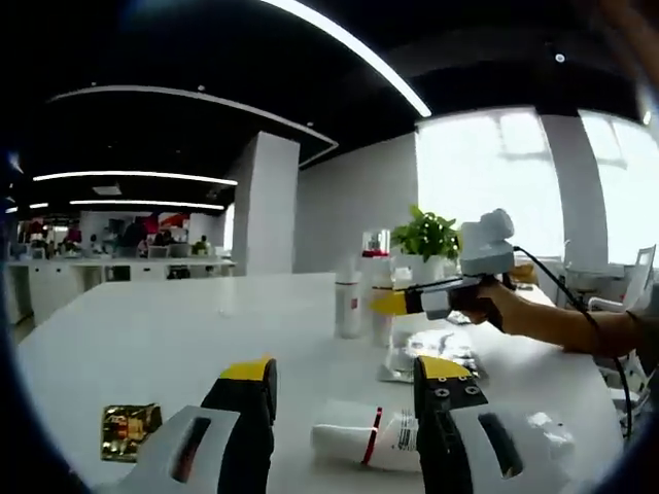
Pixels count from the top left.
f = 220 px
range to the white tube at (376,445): 0.083 metres
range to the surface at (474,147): 1.888 metres
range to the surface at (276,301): 0.535 metres
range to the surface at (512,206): 1.662 metres
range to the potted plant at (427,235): 0.951 metres
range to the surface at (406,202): 2.533 metres
